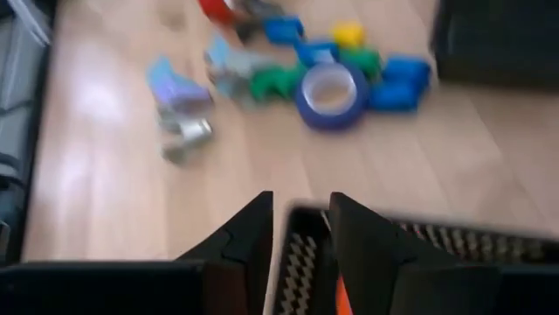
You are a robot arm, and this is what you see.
[request] Tell me the distance from the viewpoint to the blue tape roll at <327, 74>.
[reply] 247 mm.
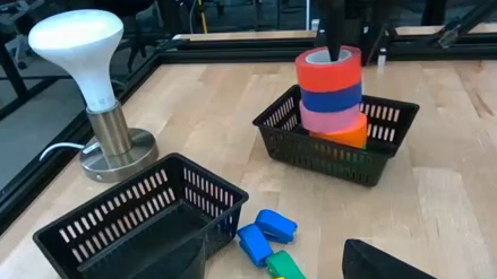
[request] Tell me the distance from the viewpoint to the black basket at <346, 163>.
[reply] 387 mm.
